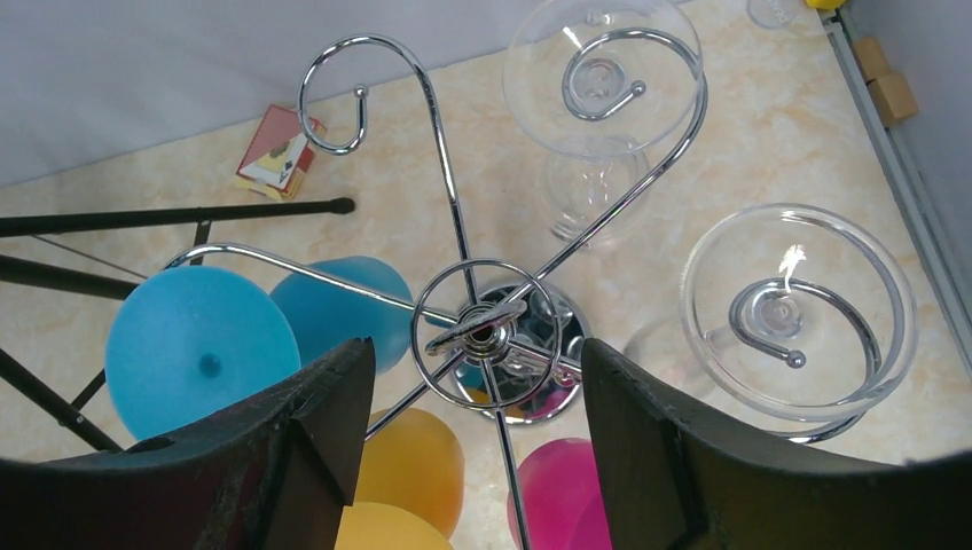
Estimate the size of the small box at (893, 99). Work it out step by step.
Physical size: about 5.2 cm
Endpoints: (882, 75), (902, 119)
Apparent size = sqrt((902 - 882)^2 + (119 - 75)^2) = 48 px
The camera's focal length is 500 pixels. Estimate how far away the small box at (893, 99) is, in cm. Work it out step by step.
Distance from the camera = focal length * physical size / apparent size = 500 * 5.2 / 48 = 54.2 cm
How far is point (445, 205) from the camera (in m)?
0.536
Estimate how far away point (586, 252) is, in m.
0.511
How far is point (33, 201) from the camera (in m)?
0.589
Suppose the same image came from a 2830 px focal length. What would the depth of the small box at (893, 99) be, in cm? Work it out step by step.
Distance from the camera = focal length * physical size / apparent size = 2830 * 5.2 / 48 = 306.6 cm
